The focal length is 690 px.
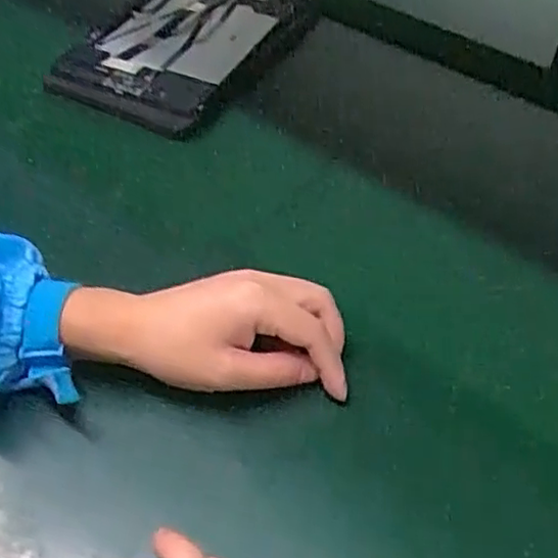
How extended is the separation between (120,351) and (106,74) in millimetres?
306

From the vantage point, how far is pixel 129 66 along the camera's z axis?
1.933 feet

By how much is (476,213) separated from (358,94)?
0.574ft

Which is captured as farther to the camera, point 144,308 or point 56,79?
point 56,79

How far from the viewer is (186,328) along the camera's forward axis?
36.4cm

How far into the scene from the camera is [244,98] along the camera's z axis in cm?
57.7

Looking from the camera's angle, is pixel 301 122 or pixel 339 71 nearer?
pixel 301 122

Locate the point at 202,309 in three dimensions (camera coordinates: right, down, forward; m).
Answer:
(-0.040, 0.016, 0.364)

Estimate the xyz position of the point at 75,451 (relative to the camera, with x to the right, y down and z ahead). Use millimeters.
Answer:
(-116, 98, 393)

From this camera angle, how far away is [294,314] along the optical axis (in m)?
0.37

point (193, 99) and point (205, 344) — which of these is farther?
point (193, 99)

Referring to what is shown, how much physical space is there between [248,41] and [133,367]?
1.232ft

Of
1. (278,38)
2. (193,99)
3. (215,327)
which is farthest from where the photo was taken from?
(278,38)

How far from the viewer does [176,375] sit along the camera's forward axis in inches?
14.70

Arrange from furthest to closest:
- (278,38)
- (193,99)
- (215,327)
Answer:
(278,38) > (193,99) > (215,327)

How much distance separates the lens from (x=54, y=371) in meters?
0.36

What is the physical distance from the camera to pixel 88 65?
591 mm

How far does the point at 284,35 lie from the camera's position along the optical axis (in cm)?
65.3

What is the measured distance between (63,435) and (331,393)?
0.15 metres

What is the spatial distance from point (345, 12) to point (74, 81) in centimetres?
28.0

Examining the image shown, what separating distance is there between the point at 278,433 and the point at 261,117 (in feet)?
0.92

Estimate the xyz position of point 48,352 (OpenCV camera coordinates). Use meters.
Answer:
(-0.126, 0.040, 0.376)

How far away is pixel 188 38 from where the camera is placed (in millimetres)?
615
